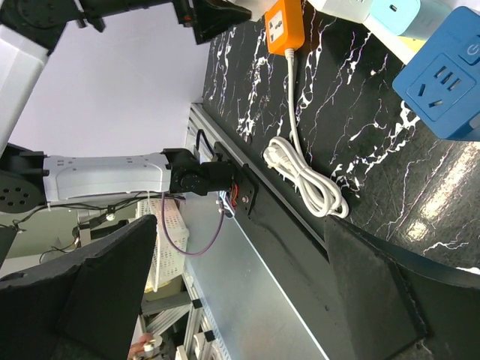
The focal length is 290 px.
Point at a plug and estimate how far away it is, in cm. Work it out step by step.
Pixel: (283, 19)
Endpoints: (266, 29), (303, 25)
Size in pixels = √((303 - 266)² + (29 - 25)²) = 37 px
Actual size ≈ 5.6 cm
Distance from the camera = focal length × actual size / size in pixels = 290 × 5.6 / 37 = 43.9 cm
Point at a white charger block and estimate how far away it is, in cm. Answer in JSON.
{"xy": [354, 10], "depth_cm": 28.0}
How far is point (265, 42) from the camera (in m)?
0.497
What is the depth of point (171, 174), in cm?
53.5
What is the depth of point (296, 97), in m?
0.439
